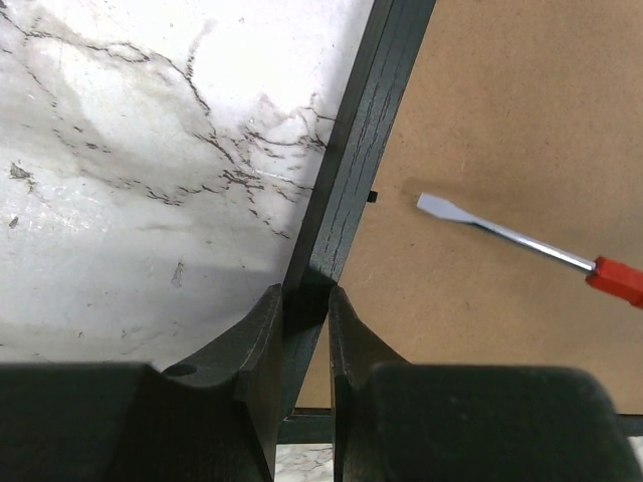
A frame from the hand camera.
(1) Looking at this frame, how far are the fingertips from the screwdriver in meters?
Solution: ~0.101 metres
